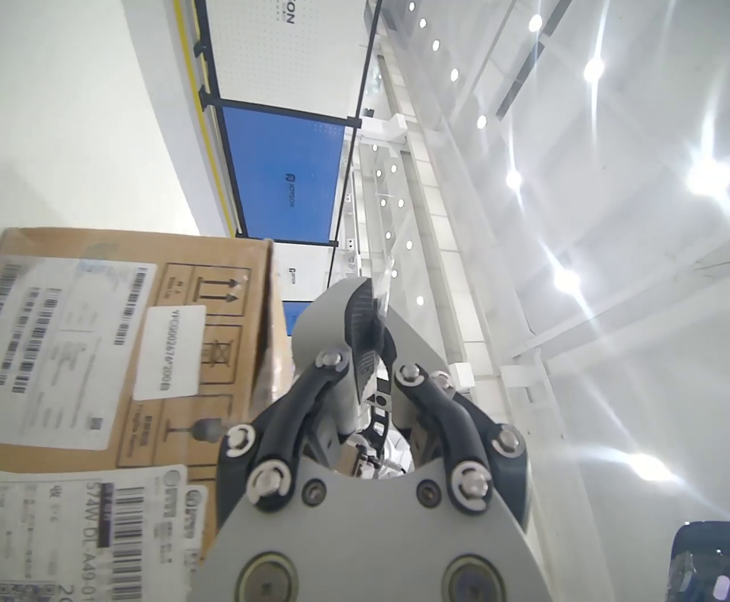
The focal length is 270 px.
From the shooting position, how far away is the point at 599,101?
360.1cm

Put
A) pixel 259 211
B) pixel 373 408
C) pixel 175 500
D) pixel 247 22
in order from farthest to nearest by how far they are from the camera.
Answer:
pixel 259 211, pixel 247 22, pixel 373 408, pixel 175 500

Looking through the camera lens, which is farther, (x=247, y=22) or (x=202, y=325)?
(x=247, y=22)

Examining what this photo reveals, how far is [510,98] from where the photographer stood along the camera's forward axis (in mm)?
4951

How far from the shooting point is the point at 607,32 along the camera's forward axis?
3.311 m

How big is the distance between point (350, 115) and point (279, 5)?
764mm

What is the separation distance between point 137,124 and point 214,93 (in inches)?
87.08

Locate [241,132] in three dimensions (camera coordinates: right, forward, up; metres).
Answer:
(-1.043, 2.095, 1.334)

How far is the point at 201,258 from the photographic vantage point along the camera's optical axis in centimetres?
16.4

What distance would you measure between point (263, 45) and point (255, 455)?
2397 mm

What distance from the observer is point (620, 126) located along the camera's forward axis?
3393 millimetres

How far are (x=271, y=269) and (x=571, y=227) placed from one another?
5.142 meters

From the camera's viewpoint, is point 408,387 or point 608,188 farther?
point 608,188

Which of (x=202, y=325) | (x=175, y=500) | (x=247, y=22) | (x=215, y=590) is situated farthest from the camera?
(x=247, y=22)

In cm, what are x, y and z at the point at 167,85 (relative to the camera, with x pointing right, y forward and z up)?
(-113.5, 139.5, 118.6)

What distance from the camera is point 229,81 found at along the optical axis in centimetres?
179.0

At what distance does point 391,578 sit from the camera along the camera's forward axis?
47 millimetres

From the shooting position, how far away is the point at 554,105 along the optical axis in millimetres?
4220

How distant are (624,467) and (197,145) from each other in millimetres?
5653

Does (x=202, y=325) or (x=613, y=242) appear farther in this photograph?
(x=613, y=242)

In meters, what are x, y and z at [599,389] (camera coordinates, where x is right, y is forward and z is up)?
(3.111, 3.604, -1.223)

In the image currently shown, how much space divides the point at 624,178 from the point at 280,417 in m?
5.061

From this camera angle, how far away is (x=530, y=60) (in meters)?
4.406
